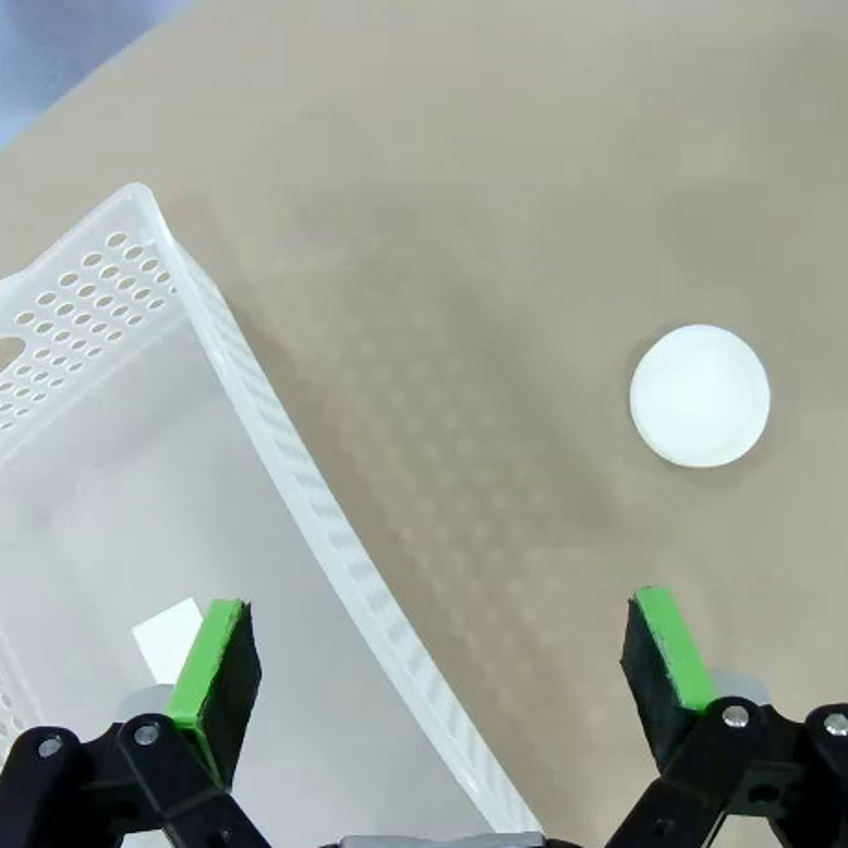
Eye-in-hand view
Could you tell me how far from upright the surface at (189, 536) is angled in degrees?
89

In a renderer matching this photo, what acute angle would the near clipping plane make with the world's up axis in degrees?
80

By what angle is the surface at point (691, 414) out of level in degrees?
2

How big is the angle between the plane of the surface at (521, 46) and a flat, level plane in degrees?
0

